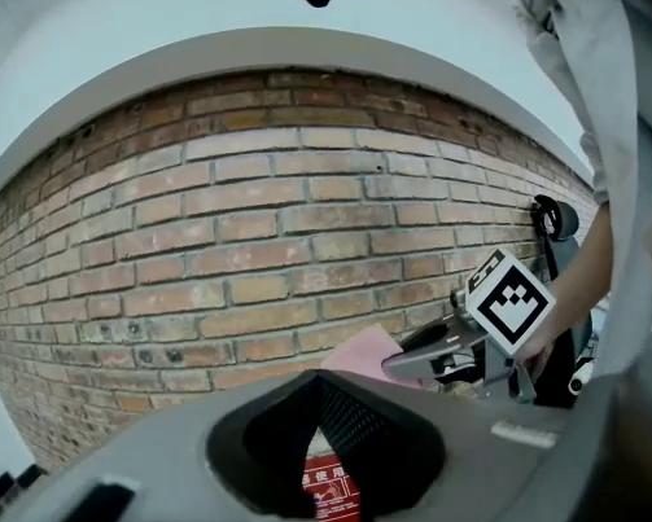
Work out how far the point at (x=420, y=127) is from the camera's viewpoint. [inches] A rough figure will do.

Around 17 inches

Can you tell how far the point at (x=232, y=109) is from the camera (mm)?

Around 346 millimetres

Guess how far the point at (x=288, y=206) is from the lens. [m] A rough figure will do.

Around 0.37 metres

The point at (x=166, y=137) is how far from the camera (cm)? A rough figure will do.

Around 31 centimetres

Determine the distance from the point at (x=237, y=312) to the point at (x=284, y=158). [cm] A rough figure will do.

Around 32 centimetres

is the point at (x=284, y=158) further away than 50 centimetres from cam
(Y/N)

N

